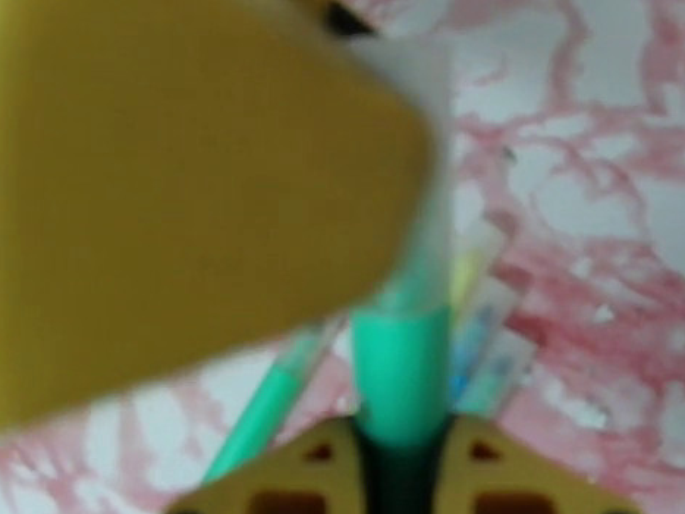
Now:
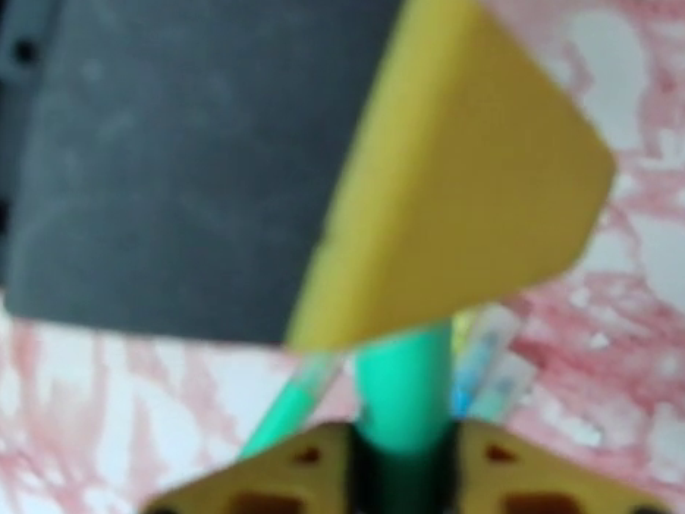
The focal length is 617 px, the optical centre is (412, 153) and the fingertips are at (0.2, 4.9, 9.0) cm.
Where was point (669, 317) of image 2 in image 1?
[678, 288]
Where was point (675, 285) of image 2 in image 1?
[684, 252]
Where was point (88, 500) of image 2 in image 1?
[79, 491]
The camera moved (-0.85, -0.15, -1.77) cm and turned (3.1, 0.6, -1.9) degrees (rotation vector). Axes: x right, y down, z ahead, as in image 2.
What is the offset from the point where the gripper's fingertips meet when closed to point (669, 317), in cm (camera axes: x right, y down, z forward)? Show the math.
Same point in image 1: (678, 288)
Lens distortion: too large to triangulate
Depth by eye ≈ 21.5 cm
Right of the camera ≈ 10.0 cm
Down from the camera ≈ 6.4 cm
From the fingertips = (right, down, depth) - fingertips = (10.0, 6.4, 21.5) - (0.2, 4.9, 9.0) = (9.8, 1.5, 12.5) cm
Would the fingertips close on that exact spot? no
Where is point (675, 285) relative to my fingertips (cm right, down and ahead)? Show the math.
Same point in image 1: (684, 252)
Lens distortion: too large to triangulate
Depth by eye ≈ 22.0 cm
Right of the camera ≈ 10.4 cm
Down from the camera ≈ 5.2 cm
From the fingertips = (right, down, depth) - fingertips = (10.4, 5.2, 22.0) - (0.2, 4.9, 9.0) = (10.2, 0.3, 13.0) cm
Would the fingertips close on that exact spot? no
